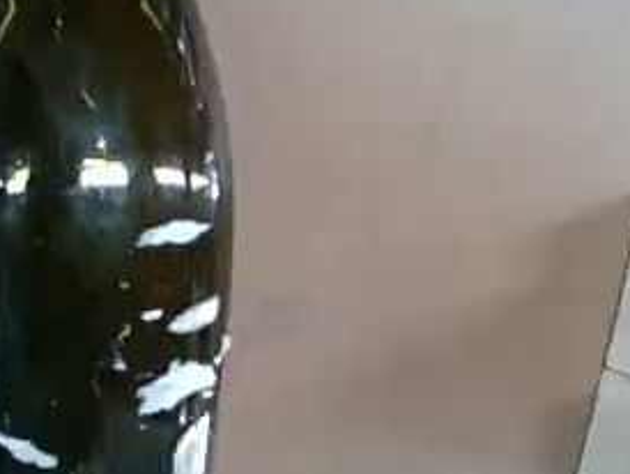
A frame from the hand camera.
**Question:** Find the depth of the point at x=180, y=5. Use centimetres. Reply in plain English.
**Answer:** The point at x=180, y=5 lies at roughly 19.7 cm from the camera.

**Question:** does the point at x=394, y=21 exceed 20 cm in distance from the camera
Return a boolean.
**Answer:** true

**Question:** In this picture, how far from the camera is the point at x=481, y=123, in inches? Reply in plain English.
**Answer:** In this image, the depth of the point at x=481, y=123 is roughly 14.8 in.

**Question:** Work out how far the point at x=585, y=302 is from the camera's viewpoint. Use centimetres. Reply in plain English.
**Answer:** The camera is separated from the point at x=585, y=302 by 47.1 cm.

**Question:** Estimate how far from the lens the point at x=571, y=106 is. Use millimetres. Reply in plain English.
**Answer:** Relative to the camera, the point at x=571, y=106 sits at a depth of 416 mm.

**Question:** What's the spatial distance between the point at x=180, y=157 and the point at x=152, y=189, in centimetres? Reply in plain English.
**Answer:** The direct distance between the point at x=180, y=157 and the point at x=152, y=189 works out to 1.0 cm.

